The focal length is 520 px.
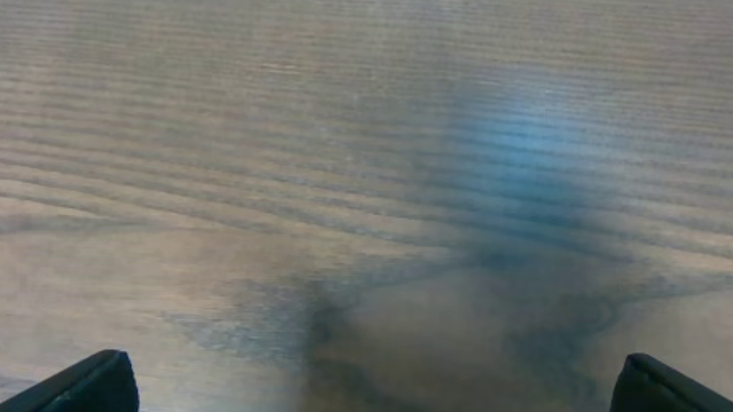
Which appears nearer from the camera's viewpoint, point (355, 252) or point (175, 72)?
point (355, 252)

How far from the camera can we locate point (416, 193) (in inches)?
8.05

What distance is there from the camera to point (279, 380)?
0.584 ft

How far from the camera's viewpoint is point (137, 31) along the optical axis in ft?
0.806

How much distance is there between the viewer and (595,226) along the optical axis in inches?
7.70

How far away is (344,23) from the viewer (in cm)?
24.2

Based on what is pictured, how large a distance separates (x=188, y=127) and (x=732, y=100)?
0.757 feet

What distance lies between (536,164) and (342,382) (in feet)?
0.367

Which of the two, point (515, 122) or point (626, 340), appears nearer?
point (626, 340)

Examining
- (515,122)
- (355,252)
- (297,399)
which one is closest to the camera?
(297,399)

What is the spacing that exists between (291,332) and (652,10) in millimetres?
216

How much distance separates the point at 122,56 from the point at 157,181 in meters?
0.072

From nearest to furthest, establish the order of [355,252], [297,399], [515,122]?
[297,399] < [355,252] < [515,122]

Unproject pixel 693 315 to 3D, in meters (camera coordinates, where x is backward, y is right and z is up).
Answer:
(-0.181, 0.114, -0.038)

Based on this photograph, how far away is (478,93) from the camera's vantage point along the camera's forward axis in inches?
8.76

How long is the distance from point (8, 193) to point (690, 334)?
0.265 m

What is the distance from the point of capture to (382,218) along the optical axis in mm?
201

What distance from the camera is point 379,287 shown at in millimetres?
190

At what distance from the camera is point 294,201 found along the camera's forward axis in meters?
0.205

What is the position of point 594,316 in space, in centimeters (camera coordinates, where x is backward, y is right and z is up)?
(-18.2, 8.0, -3.9)

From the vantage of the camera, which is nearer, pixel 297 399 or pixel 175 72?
pixel 297 399

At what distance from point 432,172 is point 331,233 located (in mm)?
47

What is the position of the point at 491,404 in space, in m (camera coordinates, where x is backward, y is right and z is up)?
(-0.172, 0.041, -0.065)
